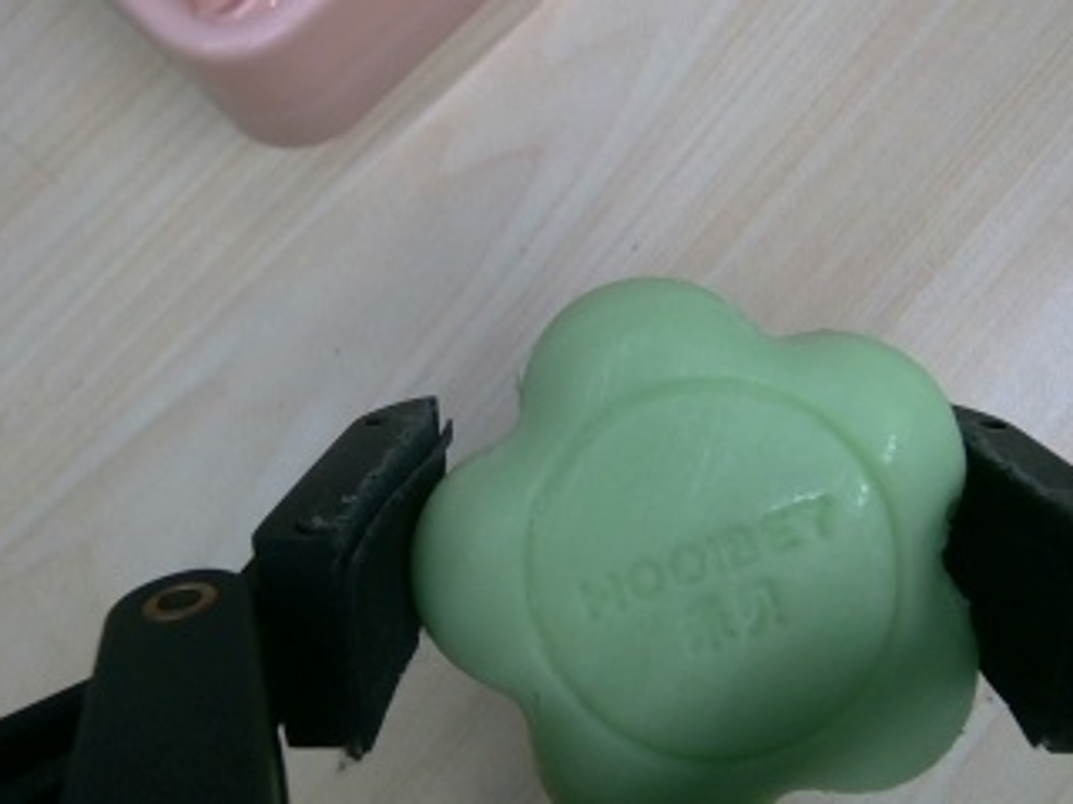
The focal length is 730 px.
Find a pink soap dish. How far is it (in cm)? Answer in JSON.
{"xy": [296, 61], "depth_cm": 15.0}
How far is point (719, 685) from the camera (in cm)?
7.5
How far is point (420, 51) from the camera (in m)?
0.170
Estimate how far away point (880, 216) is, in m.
0.165
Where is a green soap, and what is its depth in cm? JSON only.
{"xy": [682, 581], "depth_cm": 7.5}
